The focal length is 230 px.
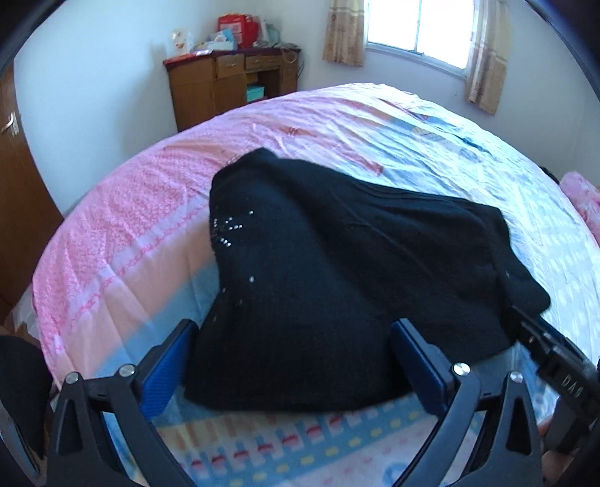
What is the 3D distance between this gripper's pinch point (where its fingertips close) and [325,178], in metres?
0.09

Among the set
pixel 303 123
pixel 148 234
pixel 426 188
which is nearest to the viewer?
pixel 148 234

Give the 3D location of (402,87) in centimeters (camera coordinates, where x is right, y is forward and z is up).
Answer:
(95.8, 143.5, 148.2)

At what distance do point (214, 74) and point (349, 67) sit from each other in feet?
4.07

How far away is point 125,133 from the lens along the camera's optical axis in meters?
1.20

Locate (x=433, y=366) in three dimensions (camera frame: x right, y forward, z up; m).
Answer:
(0.051, 0.066, -0.041)

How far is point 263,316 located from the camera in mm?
86

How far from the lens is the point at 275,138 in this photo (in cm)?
27.0

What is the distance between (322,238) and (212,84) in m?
1.61

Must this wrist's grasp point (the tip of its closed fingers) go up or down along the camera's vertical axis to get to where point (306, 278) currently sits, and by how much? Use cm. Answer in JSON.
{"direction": "up", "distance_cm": 2.5}

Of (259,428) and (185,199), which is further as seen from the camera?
(185,199)

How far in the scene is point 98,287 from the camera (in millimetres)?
123

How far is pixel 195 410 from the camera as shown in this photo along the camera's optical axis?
88 mm

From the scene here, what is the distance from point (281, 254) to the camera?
107 millimetres

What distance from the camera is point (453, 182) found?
27.9 cm

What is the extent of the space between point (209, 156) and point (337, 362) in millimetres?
248

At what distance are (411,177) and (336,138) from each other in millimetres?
121

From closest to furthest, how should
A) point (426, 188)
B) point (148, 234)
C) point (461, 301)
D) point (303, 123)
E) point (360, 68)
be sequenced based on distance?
point (461, 301), point (148, 234), point (426, 188), point (303, 123), point (360, 68)

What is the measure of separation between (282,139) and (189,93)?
1633 millimetres

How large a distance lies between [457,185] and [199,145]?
377 mm

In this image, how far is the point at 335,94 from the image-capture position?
455mm

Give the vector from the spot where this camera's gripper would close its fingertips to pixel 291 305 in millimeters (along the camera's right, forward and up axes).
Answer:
(0, -38, 15)

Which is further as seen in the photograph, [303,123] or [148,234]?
[303,123]

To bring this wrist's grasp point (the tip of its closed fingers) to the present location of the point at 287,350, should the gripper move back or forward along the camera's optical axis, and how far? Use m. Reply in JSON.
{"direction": "back", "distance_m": 0.049}

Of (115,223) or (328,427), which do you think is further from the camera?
(115,223)

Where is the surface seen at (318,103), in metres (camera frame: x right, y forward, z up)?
(0.049, 0.377, 0.299)

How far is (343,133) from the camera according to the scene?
0.31 m
